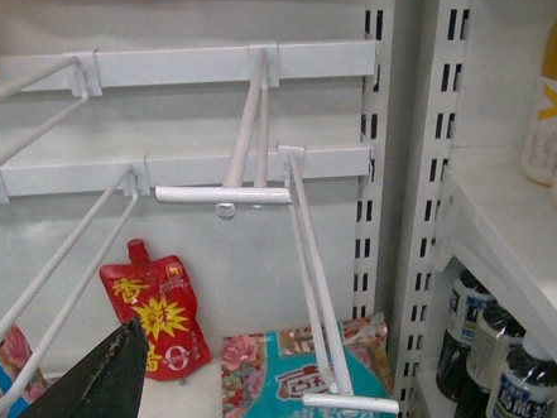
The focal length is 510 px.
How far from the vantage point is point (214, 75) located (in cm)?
44.5

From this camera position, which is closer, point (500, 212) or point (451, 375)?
point (500, 212)

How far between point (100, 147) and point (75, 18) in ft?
0.373

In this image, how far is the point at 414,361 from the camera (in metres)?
0.651

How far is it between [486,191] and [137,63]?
33.8 cm

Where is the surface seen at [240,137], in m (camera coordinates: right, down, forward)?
(-0.015, -0.029, 0.206)

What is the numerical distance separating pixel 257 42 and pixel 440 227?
27.8cm

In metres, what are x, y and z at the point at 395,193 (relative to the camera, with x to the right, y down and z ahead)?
(0.137, -0.017, 0.585)

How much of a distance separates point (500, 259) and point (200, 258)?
1.030 feet

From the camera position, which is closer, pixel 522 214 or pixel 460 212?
pixel 522 214

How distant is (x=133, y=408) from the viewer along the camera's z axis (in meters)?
0.093

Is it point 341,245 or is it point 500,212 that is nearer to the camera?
point 500,212

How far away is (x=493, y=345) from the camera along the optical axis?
482 millimetres

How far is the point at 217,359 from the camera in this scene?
0.628 metres

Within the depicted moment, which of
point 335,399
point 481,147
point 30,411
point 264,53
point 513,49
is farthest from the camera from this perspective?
point 481,147

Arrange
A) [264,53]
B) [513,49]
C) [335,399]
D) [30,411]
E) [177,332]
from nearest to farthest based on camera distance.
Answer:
[30,411], [335,399], [264,53], [513,49], [177,332]

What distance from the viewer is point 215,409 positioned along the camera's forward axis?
559mm

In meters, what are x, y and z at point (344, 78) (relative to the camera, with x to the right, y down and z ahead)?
(0.063, -0.123, 0.483)

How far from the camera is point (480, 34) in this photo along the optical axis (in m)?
0.472

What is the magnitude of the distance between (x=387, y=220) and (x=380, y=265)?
62 millimetres

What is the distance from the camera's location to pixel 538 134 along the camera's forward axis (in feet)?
1.541

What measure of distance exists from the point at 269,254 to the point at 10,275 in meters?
0.277

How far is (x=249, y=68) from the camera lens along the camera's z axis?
1.448 feet
